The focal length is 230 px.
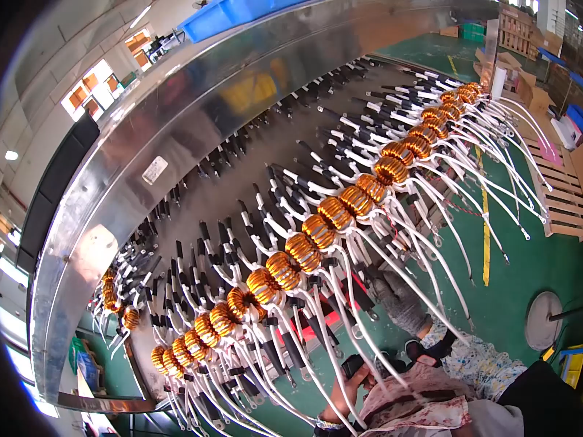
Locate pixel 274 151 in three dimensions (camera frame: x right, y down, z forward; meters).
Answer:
(-0.055, -0.208, 0.680)

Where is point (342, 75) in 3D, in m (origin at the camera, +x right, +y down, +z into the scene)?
(0.188, -0.594, 0.770)

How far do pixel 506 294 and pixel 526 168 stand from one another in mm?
1003

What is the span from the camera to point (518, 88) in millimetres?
1275

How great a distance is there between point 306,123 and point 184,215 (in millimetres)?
512

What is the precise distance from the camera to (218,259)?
0.488 m

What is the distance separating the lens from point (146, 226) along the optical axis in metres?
0.720

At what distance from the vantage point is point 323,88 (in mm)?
759

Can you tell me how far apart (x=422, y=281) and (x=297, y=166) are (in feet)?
3.211

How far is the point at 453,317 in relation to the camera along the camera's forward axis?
94.0 centimetres

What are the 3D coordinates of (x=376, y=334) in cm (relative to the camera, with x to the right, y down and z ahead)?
(45.5, 65.3, 107.0)

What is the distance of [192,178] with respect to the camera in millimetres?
751

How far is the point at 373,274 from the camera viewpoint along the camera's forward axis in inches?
14.68

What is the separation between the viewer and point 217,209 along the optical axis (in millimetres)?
627

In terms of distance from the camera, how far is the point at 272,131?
789 millimetres
